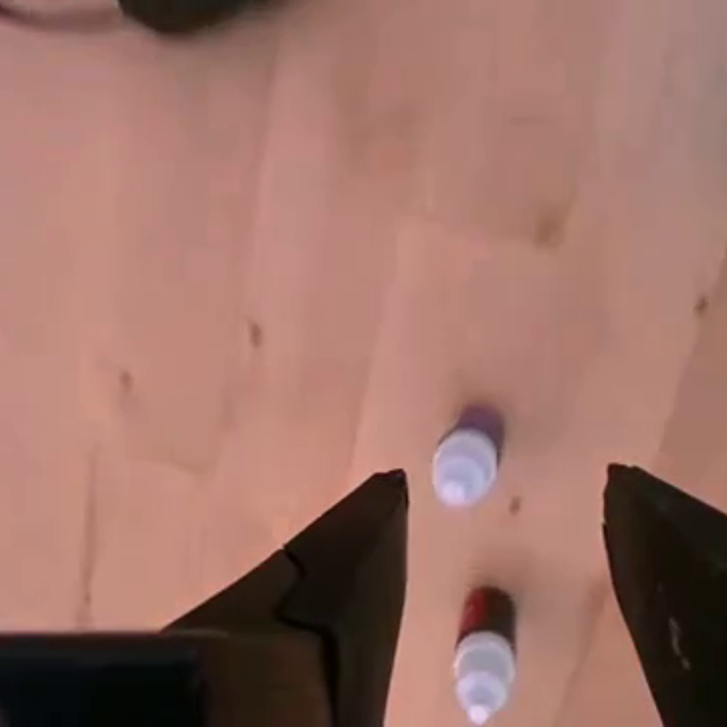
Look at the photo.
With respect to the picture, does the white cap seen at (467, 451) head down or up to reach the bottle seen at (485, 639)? down
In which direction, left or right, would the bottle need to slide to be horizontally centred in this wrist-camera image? left
